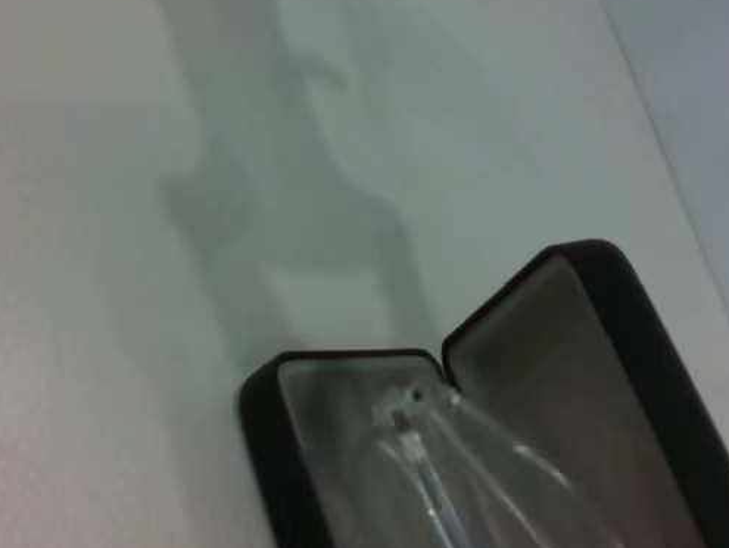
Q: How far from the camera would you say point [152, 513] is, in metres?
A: 0.189 metres
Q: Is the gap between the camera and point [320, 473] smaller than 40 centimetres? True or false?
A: True
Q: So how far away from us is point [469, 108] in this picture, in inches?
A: 15.8 inches
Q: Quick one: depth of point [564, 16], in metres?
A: 0.563 metres
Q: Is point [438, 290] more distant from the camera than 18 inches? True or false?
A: False
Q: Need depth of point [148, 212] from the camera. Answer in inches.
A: 8.9 inches
